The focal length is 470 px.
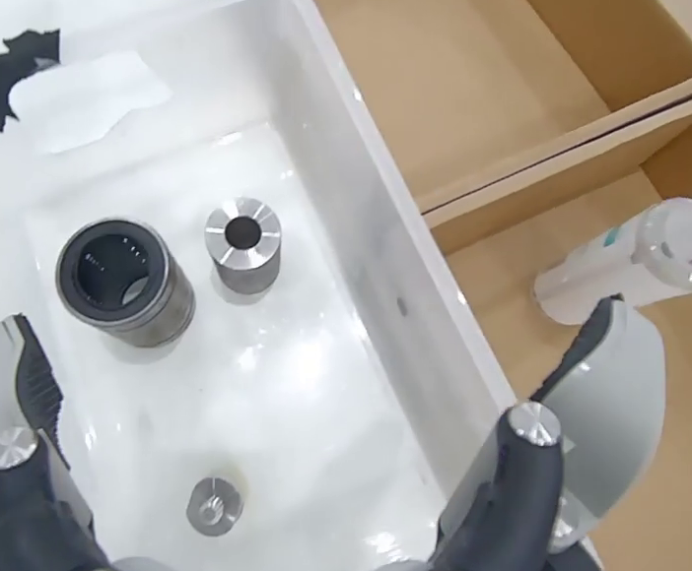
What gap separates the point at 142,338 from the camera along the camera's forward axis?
228 millimetres

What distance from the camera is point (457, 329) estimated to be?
0.601ft

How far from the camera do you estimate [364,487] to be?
0.844 feet

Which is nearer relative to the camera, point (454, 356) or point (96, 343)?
point (454, 356)

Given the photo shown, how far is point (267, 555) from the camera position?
24.3 centimetres

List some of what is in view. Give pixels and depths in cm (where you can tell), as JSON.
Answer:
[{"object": "silver bushing", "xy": [241, 249], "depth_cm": 23.2}, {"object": "bearing", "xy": [125, 285]}]

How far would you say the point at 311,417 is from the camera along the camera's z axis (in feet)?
0.861

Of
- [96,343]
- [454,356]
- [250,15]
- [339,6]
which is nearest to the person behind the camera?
[454,356]

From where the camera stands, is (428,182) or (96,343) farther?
(428,182)

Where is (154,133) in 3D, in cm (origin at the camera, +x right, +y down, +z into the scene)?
(-11.5, -9.1, 26.6)

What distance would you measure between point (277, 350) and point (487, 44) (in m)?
0.259

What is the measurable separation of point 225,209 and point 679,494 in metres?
0.295

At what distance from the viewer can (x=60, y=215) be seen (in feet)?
0.889

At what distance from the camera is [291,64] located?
247mm

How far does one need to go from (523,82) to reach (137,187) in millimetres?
269

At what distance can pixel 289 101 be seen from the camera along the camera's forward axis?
27.8 centimetres

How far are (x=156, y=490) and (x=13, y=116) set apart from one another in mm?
205

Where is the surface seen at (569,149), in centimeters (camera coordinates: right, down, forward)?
(11.0, -6.9, 24.5)
